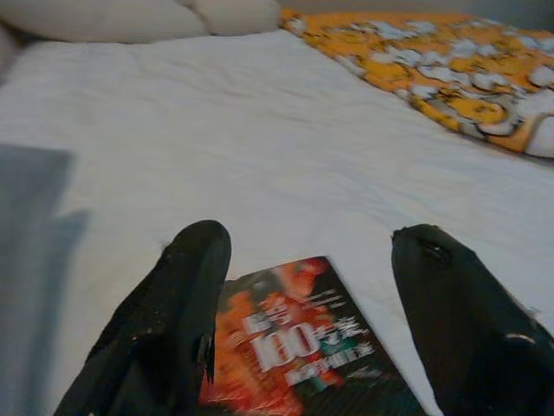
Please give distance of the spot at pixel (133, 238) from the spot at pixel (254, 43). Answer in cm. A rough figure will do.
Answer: 73 cm
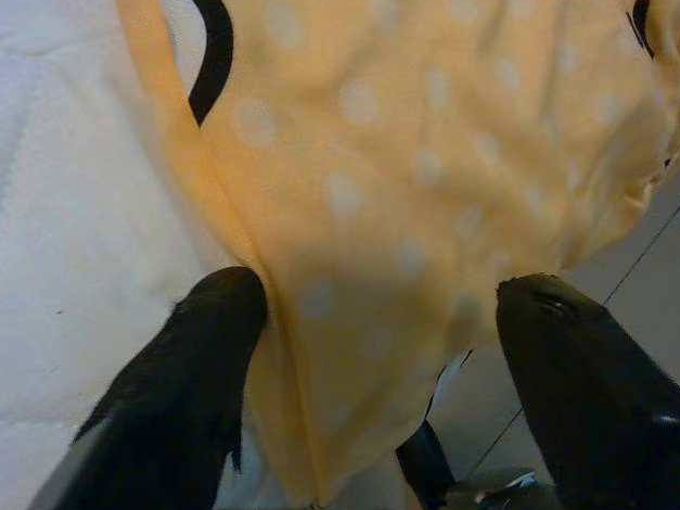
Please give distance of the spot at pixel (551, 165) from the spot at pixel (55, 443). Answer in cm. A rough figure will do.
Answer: 17 cm
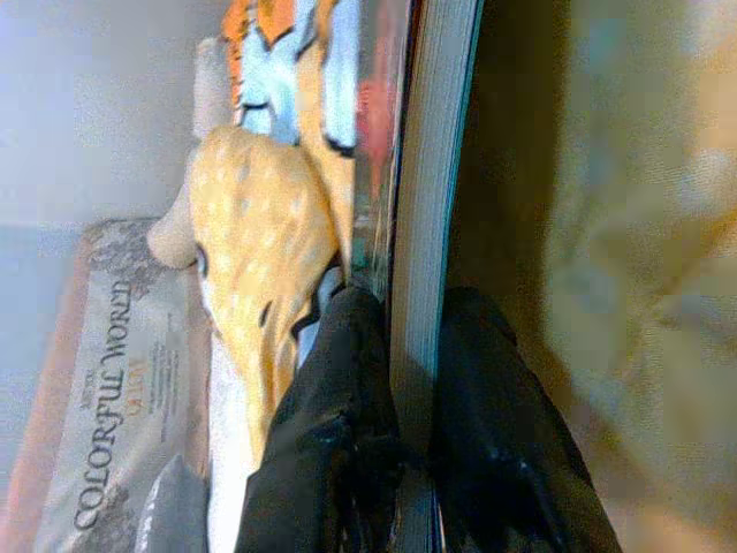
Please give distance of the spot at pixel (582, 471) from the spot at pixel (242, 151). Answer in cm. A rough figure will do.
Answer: 35 cm
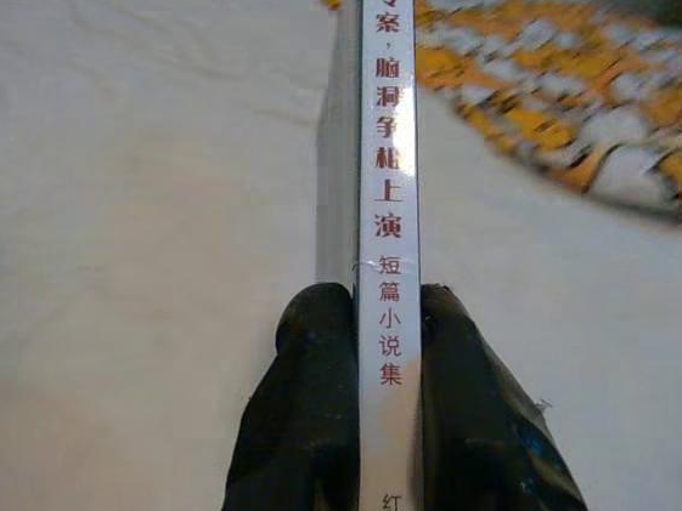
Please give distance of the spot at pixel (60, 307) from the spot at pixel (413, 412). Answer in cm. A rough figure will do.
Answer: 32 cm
